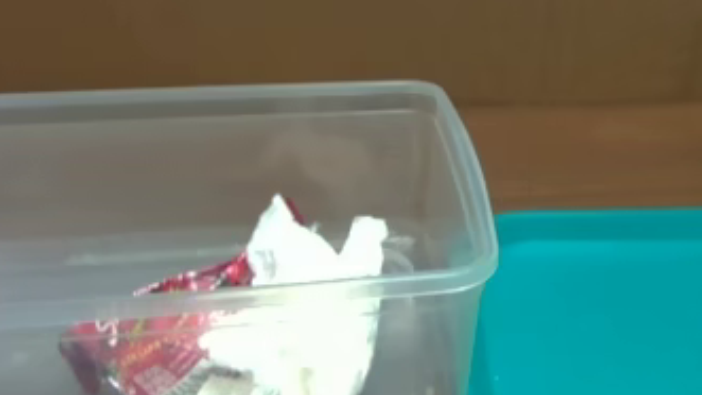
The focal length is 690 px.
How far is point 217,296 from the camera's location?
0.232 m

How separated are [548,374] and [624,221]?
0.444 ft

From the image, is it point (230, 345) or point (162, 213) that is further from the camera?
point (162, 213)

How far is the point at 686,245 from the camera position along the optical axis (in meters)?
0.399

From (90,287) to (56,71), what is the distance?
26.7 cm

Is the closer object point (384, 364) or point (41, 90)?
point (384, 364)

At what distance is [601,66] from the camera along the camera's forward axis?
0.584 m

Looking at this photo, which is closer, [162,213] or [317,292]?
[317,292]

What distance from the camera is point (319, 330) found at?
0.252 meters

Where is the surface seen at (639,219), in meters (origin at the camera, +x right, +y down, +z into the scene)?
(0.180, 0.014, 0.406)

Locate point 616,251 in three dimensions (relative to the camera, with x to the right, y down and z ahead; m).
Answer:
(0.162, 0.033, 0.400)

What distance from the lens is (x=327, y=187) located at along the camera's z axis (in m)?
0.402

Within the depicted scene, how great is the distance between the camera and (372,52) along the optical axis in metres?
0.586

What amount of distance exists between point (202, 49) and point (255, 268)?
0.975ft

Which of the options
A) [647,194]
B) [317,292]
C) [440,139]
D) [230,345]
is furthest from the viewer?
[647,194]

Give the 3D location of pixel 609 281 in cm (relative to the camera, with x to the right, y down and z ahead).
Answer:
(14.8, 4.8, 37.6)

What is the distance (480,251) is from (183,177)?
21.2 centimetres

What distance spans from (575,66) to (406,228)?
0.282 metres

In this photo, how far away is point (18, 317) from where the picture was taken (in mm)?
229

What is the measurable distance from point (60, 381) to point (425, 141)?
0.677ft

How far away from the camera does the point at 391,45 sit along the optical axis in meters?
0.583

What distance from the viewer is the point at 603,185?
47.8cm

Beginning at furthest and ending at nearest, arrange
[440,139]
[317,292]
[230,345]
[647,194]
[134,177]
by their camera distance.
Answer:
1. [647,194]
2. [134,177]
3. [440,139]
4. [230,345]
5. [317,292]
